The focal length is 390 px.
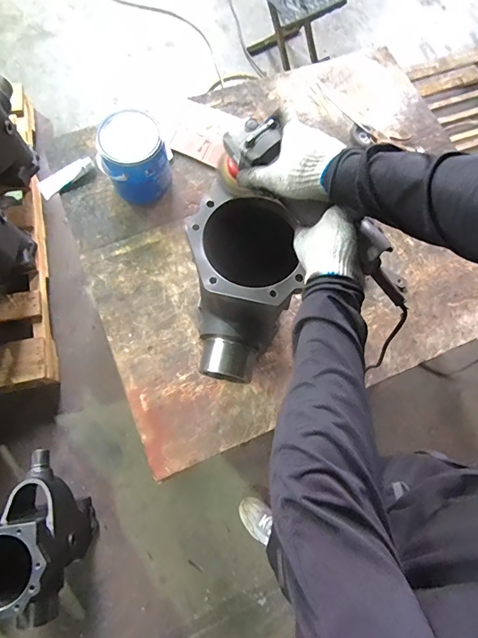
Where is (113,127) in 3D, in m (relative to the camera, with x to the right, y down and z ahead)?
(-0.281, -0.428, 0.875)

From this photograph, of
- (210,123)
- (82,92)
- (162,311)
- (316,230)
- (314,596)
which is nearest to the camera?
(314,596)

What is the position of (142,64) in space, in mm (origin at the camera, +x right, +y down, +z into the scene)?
(-440, -1163, 1787)

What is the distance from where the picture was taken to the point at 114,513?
4.129ft

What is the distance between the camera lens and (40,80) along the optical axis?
1683mm

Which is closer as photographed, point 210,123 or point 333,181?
point 333,181

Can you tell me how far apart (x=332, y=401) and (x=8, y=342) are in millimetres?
1230

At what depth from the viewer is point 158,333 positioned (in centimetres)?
92.7

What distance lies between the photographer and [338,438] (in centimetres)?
31.0

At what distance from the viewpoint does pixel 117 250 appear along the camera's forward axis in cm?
96.9

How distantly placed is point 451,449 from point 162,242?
1231 mm

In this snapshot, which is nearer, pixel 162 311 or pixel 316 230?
pixel 316 230

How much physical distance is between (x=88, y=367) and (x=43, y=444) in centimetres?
27.8

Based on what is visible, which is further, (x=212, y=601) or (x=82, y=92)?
(x=82, y=92)

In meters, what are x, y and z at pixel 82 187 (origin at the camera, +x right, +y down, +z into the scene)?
(-0.408, -0.343, 1.018)

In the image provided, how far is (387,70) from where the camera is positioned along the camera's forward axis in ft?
3.997

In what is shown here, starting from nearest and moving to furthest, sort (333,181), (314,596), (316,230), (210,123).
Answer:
1. (314,596)
2. (333,181)
3. (316,230)
4. (210,123)

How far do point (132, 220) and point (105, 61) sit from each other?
1241 millimetres

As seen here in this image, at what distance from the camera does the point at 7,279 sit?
1.153m

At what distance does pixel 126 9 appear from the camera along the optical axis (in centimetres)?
186.8

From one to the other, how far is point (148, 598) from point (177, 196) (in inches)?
47.11

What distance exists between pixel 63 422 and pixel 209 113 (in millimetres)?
1069

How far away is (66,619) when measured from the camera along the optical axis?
1.163m
